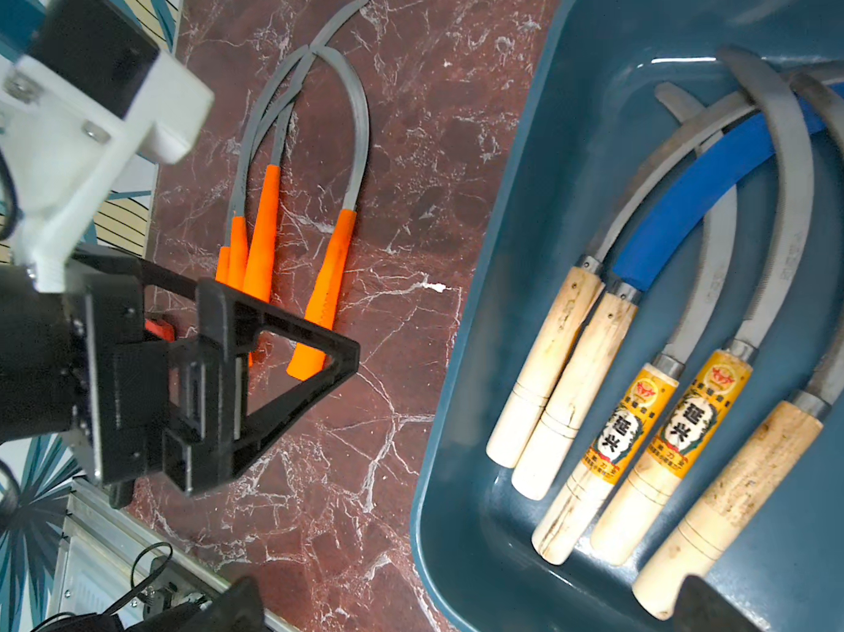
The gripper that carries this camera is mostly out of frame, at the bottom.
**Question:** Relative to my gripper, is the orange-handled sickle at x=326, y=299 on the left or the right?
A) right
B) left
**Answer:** B) left

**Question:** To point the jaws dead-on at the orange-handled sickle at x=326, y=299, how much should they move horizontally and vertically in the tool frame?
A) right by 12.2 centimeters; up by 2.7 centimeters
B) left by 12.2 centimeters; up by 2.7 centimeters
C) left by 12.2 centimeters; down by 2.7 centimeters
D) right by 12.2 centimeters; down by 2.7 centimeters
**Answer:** C) left by 12.2 centimeters; down by 2.7 centimeters

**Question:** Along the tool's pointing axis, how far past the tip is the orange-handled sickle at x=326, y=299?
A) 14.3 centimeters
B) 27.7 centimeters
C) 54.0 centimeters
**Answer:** B) 27.7 centimeters

